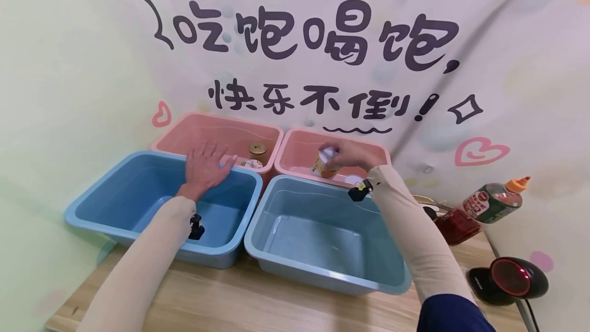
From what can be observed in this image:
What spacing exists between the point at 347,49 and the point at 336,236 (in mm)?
534

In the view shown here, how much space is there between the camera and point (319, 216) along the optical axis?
64.0 cm

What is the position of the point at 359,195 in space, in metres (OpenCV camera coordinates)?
(0.131, 0.067, 0.448)

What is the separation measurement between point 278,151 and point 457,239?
0.582m

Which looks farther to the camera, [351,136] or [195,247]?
[351,136]

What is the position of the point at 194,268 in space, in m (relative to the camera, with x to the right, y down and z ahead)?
(-0.241, 0.269, 0.525)

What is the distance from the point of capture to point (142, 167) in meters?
0.554

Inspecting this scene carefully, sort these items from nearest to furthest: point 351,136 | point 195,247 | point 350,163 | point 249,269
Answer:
point 195,247 → point 350,163 → point 249,269 → point 351,136

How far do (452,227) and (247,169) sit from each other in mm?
600

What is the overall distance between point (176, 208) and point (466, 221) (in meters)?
0.699

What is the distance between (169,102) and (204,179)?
293 mm

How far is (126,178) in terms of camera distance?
528 millimetres

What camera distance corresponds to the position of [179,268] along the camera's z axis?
523 mm

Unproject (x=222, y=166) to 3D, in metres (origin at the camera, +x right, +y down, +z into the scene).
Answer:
(-0.173, 0.002, 0.522)

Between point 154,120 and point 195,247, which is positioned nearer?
point 195,247

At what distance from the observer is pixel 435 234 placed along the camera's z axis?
0.327 meters

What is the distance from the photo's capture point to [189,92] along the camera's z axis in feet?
2.081

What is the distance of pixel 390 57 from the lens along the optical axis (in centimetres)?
49.6

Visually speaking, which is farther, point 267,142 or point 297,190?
point 267,142

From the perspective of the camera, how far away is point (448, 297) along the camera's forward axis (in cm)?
27.2

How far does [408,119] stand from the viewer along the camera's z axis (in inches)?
23.70

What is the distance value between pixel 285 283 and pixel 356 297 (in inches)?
6.80

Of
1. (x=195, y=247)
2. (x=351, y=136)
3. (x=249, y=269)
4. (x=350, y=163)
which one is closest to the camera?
(x=195, y=247)
